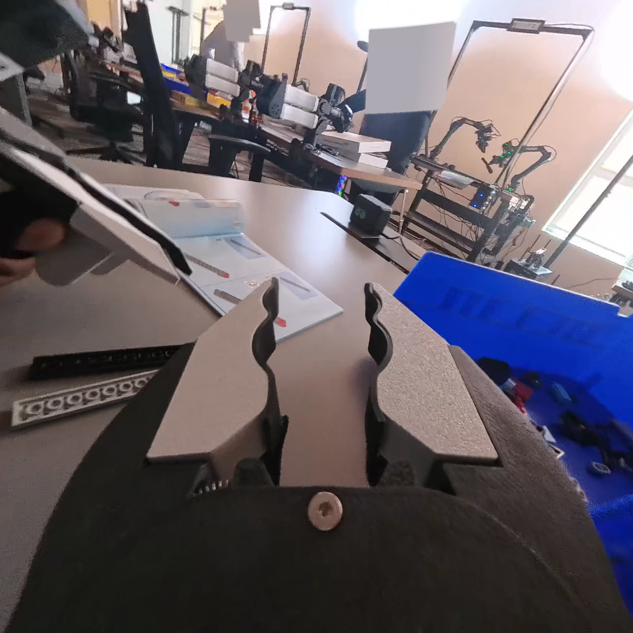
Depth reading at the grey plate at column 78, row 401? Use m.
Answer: 0.17m
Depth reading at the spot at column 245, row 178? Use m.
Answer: 3.61m
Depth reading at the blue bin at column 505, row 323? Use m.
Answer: 0.31m
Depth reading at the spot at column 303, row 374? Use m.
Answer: 0.24m
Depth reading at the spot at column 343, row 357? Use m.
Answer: 0.27m
